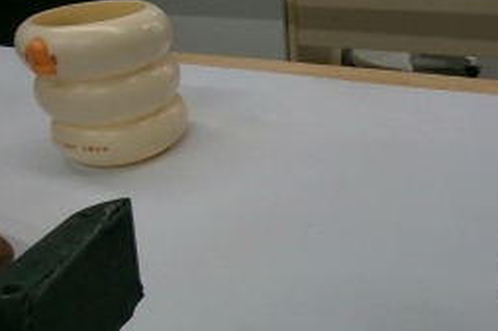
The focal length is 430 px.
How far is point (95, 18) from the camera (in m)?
0.320
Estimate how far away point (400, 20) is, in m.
1.370
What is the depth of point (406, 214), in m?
0.249
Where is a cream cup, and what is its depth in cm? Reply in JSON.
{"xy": [89, 40], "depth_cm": 25.9}
